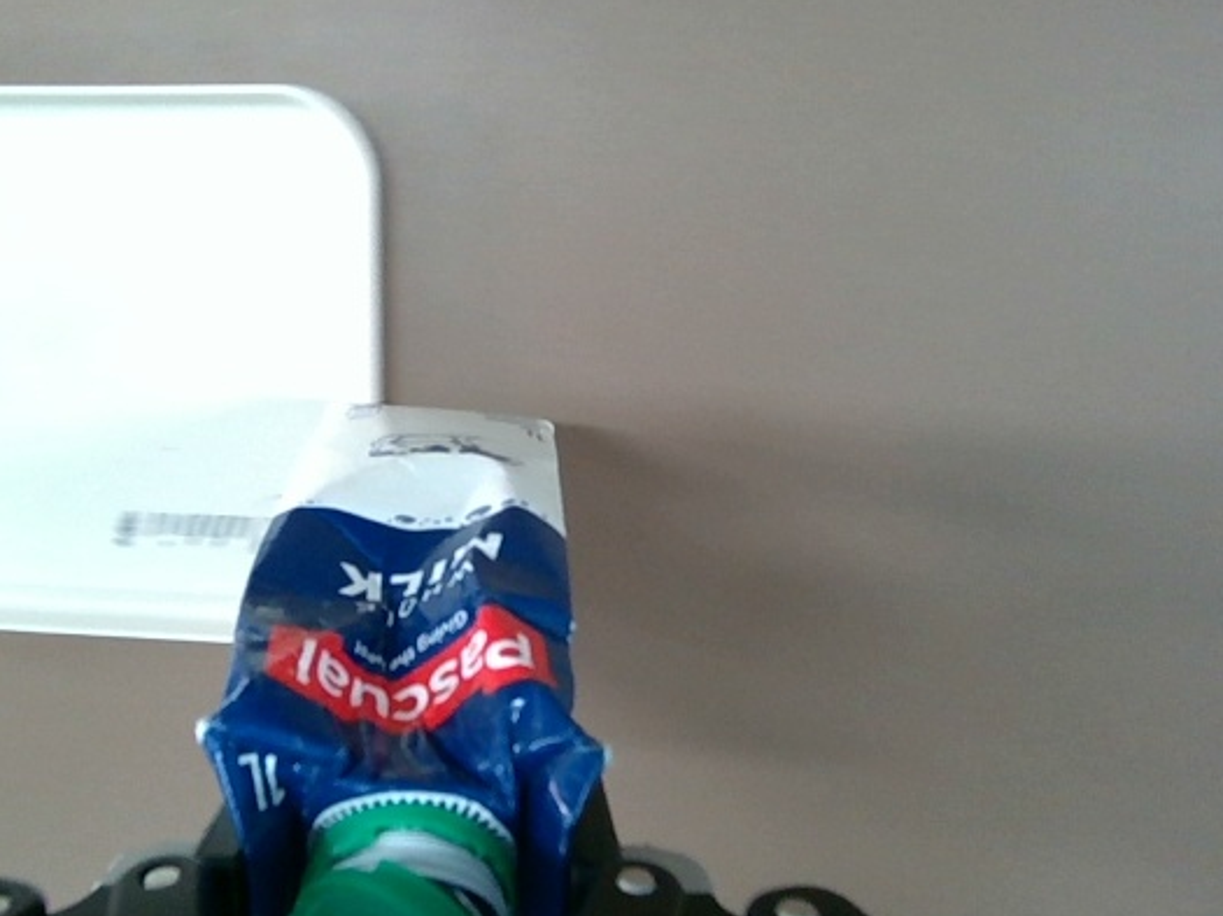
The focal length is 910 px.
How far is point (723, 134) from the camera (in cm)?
32.4
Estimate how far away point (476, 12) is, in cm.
32.0
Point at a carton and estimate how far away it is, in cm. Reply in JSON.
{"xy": [413, 639], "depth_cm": 15.1}
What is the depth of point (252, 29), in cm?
32.7
